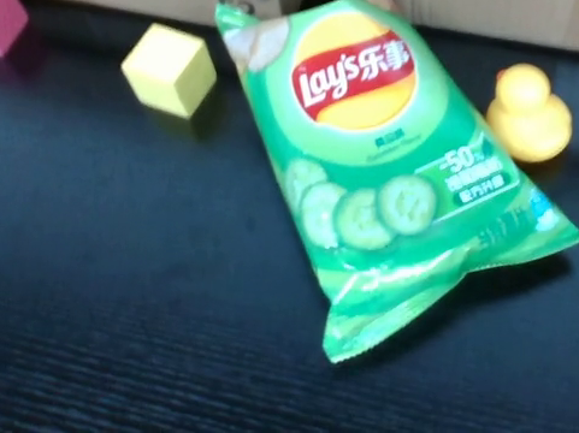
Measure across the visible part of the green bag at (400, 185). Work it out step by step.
Actual size ≈ 15.7 cm
Endpoints: (310, 9), (452, 287)
Size in pixels = √((452 - 310)² + (287 - 9)²) = 312 px
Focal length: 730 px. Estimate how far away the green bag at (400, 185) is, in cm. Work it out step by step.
Distance = focal length × actual size / size in pixels = 730 × 15.7 / 312 = 36.7 cm
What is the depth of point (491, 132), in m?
0.38
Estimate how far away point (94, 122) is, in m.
0.44
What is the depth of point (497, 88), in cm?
40.8
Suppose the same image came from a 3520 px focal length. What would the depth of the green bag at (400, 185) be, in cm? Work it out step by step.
Distance = focal length × actual size / size in pixels = 3520 × 15.7 / 312 = 177.1 cm
